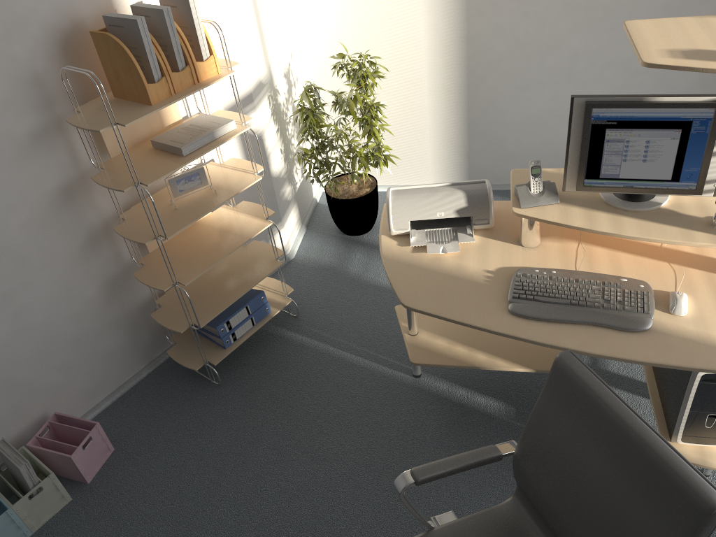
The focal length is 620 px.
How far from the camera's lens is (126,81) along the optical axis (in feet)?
7.72

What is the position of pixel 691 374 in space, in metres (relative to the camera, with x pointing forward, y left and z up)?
(2.12, -1.14, -0.36)

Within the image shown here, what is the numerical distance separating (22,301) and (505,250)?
198 cm

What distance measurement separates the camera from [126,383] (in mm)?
3103

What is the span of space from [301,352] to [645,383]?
1625 mm

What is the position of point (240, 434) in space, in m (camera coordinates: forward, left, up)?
(2.80, 0.53, -0.75)

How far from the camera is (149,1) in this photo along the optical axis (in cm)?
260

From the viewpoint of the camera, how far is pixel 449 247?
247 centimetres

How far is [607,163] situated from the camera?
222 centimetres

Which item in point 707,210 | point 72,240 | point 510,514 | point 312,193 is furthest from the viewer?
point 312,193

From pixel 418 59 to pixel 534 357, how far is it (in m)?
2.04

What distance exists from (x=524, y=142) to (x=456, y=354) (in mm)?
1863

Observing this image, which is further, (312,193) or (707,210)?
(312,193)

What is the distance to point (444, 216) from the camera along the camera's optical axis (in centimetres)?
253

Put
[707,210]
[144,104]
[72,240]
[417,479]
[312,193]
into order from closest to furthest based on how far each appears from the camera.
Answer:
[417,479], [707,210], [144,104], [72,240], [312,193]

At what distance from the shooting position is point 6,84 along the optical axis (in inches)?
89.0

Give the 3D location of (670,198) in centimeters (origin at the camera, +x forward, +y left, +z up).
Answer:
(231, -116, 26)

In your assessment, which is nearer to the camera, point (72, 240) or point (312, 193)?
point (72, 240)

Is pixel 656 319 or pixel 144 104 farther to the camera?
pixel 144 104

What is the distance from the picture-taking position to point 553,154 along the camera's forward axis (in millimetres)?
3959

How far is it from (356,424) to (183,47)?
5.67 ft

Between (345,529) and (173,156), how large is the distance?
1.63 m

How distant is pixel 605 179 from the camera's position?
7.43ft
